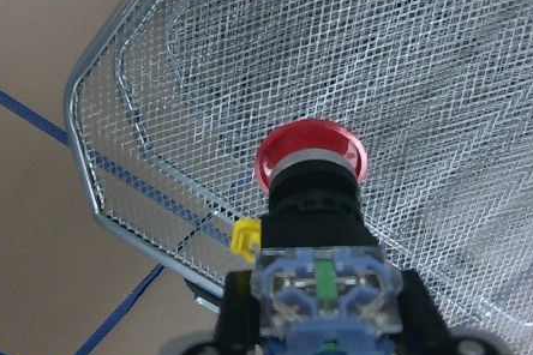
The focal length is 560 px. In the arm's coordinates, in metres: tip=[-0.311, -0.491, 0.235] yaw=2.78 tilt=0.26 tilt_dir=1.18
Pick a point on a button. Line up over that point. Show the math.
Button: pixel (315, 211)
Spot straight below the gripper: (322, 302)
Gap right in the picture ≈ -0.001 m
Gap up in the picture ≈ 0.020 m
Picture right, in the arm's axes = (cos(yaw), sin(yaw)) = (cos(2.78), sin(2.78)) = (-0.935, 0.354)
Picture up, in the arm's axes = (-sin(yaw), cos(yaw)) = (-0.354, -0.935)
Move = gap right × picture right + gap up × picture up = -0.001 × (-0.935, 0.354) + 0.020 × (-0.354, -0.935) = (-0.006, -0.019) m
Target = tip + move = (-0.311, -0.491) + (-0.006, -0.019) = (-0.317, -0.510) m
Length of the move = √((-0.006)² + (-0.019)²) = 0.01992 m
Lined up already (within 0.02 m)? 0.01992 < 0.02, so yes
